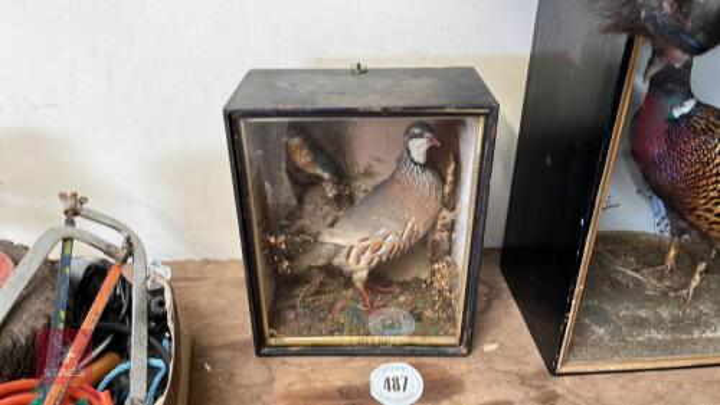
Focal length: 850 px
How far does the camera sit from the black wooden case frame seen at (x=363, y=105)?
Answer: 104.1 cm
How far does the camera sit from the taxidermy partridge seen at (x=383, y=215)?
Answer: 117.3 cm
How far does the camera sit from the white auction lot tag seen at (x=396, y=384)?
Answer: 117.6 cm
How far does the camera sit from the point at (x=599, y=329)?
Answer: 122.3 cm
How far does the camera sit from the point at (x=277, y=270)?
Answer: 121.8 cm
